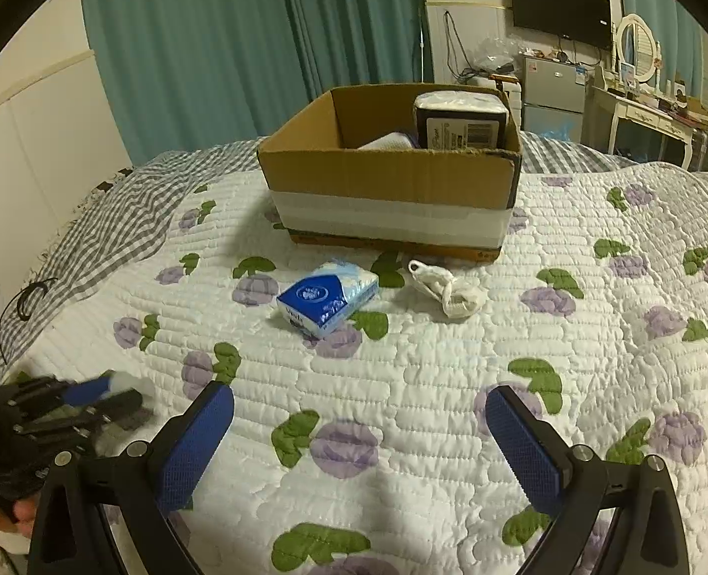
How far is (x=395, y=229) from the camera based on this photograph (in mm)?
267

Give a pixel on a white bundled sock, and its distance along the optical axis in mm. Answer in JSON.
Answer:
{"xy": [444, 288], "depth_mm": 230}

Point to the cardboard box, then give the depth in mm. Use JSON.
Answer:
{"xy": [390, 180], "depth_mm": 228}

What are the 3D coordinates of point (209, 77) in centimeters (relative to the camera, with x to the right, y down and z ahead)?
(-70.6, -102.0, 111.0)

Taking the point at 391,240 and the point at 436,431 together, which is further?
the point at 391,240

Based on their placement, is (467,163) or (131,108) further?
(131,108)

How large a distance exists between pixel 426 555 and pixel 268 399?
0.490 ft

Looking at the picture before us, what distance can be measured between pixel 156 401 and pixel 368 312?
20.2 centimetres

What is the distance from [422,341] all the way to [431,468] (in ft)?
0.306

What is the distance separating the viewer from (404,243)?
0.929 ft

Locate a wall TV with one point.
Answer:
(560,6)

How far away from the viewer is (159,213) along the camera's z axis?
1.377ft

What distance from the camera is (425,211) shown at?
0.242 meters

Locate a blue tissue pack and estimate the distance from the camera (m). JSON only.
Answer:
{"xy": [327, 298], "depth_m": 0.240}

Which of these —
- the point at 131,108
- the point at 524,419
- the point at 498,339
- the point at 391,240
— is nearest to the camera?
the point at 524,419

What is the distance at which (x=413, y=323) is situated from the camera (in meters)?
0.233

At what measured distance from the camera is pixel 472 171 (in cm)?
20.1

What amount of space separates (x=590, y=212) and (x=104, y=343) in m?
0.588

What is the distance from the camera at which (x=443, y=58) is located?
5.218 feet

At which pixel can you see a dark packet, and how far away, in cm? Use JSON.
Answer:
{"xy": [459, 120], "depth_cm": 23.3}

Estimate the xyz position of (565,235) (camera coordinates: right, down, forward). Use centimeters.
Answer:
(22.6, -5.7, 26.9)

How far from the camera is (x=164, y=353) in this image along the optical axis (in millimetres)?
246

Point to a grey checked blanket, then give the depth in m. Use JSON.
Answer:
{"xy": [112, 221], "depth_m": 0.374}
